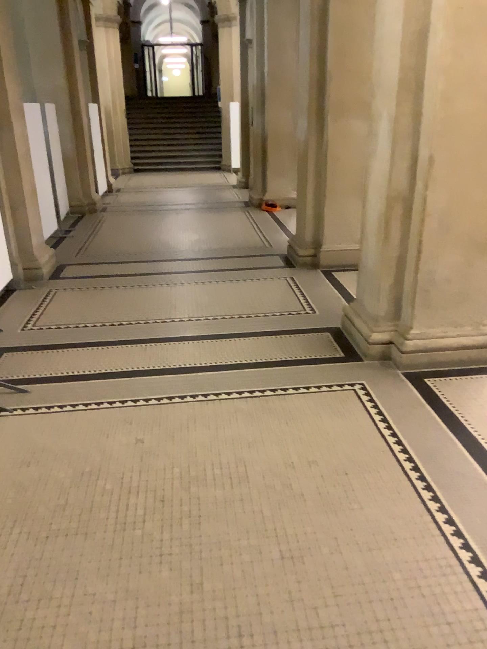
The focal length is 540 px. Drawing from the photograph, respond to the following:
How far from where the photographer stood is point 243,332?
4672mm

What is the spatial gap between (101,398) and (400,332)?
223 cm

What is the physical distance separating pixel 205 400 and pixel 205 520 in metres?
1.16

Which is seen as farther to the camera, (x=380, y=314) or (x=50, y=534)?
(x=380, y=314)

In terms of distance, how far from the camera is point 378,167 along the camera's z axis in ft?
13.1

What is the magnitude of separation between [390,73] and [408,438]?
2446 mm

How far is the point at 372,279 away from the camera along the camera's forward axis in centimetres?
419

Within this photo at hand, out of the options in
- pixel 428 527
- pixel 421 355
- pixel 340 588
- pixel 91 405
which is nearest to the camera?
pixel 340 588

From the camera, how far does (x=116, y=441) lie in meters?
3.21

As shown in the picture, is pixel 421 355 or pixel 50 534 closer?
pixel 50 534

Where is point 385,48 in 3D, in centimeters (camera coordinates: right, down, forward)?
(98, -184, 367)

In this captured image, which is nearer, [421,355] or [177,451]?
[177,451]

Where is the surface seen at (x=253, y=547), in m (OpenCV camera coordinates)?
(0.05, 1.04, 2.42)

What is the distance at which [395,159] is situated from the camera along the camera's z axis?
3799 mm

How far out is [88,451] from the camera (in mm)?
3123

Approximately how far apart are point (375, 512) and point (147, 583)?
1.12 m

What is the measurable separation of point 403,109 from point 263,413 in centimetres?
226

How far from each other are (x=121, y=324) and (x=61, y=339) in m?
0.54

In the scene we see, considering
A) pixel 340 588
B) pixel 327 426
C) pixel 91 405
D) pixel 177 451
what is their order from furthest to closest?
1. pixel 91 405
2. pixel 327 426
3. pixel 177 451
4. pixel 340 588

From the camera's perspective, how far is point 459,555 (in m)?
2.34

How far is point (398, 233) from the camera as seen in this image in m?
3.90

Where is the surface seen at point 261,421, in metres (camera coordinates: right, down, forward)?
(0.12, 0.66, 3.40)

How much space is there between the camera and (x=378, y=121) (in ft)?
12.7
